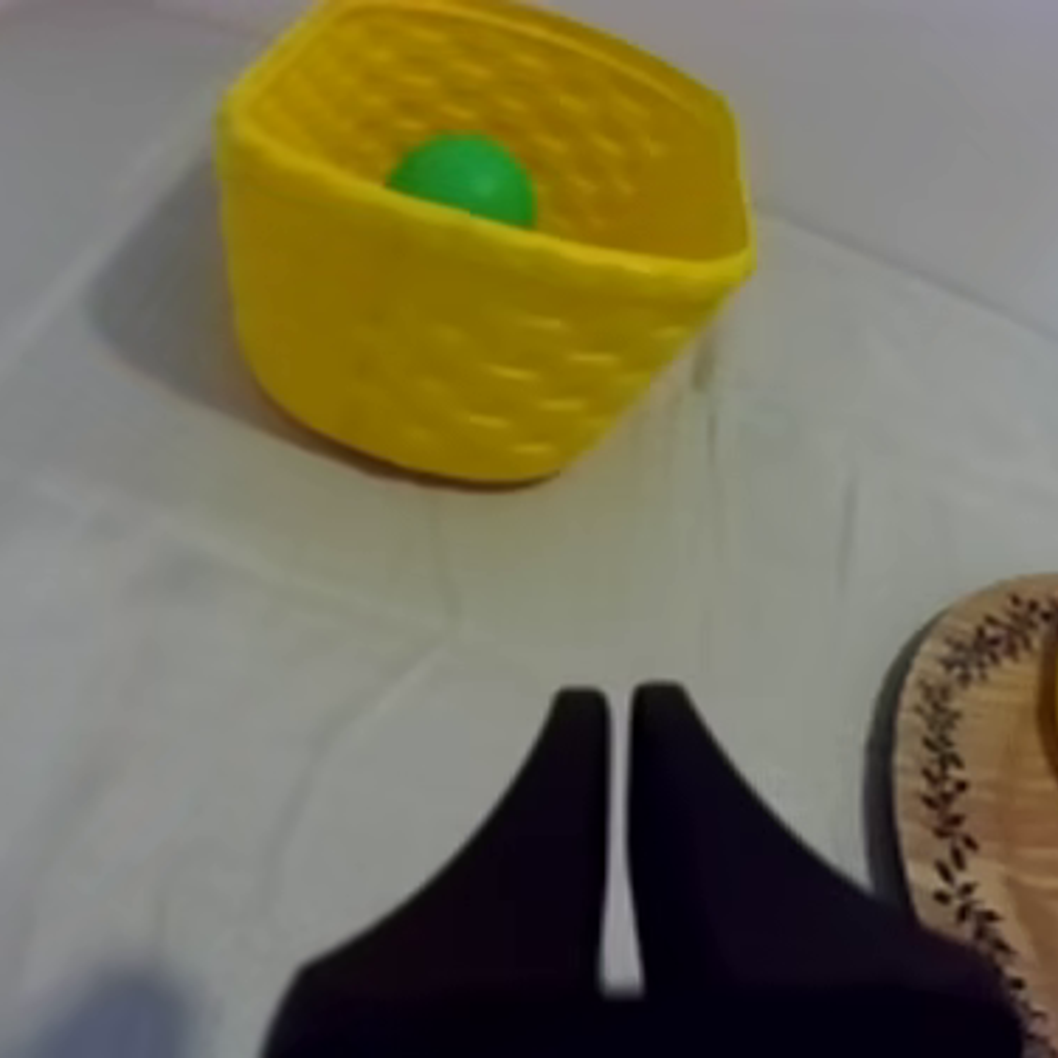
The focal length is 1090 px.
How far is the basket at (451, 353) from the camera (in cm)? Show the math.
Real size: about 18.9 cm
Opposite edges: (223, 243), (755, 243)
Size in pixels = 755 - 223 = 532 px
Depth = focal length * real size / size in pixels = 1090 * 18.9 / 532 = 38.7 cm
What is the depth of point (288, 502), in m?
0.39
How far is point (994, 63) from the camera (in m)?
0.60
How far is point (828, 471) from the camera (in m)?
0.51
